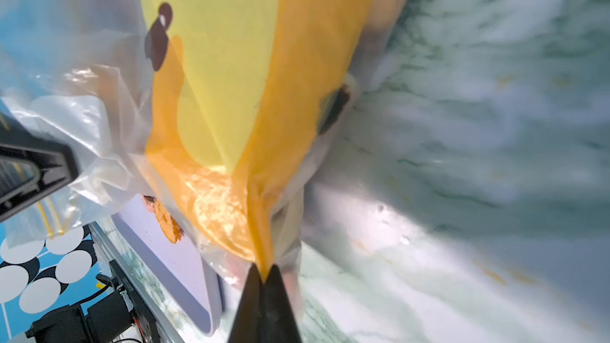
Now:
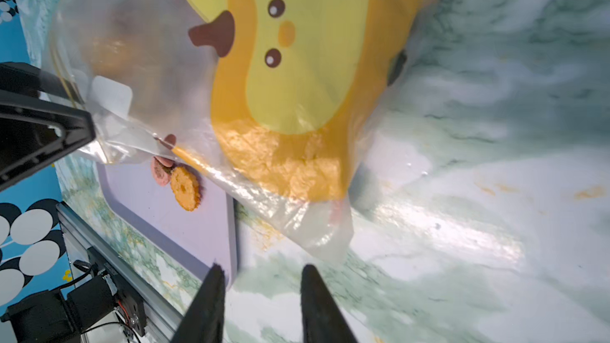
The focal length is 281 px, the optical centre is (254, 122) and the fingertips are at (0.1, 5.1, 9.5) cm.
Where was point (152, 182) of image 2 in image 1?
[144, 207]
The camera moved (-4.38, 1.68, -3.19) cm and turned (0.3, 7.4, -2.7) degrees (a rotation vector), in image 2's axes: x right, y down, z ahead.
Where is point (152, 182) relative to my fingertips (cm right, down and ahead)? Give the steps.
In image 1: (144, 207)
Lens distortion: small
Without the rotation = (144, 207) rotated by (-0.3, -7.4, 2.7) degrees = (95, 208)
Parallax in x = 95 - 152 = -57 px
Pixels from centre = 95 - 254 = -159 px
Depth = (focal length * move right - pixels from centre * move ahead) / parallax = (281 * (-4.38) - (-159) * (-3.19)) / (-57) = (-1230.78 - 507.21) / (-57) = -1737.99 / (-57) = 30.5 cm
Right of the camera ~ -11.1 cm
Down from the camera ~ 6.2 cm
Offset = (right, down, depth) - fingertips = (-11.1, 6.2, 30.5) - (0.1, 5.1, 9.5) = (-11.2, 1.1, 21.0) cm
Between the fingers? no
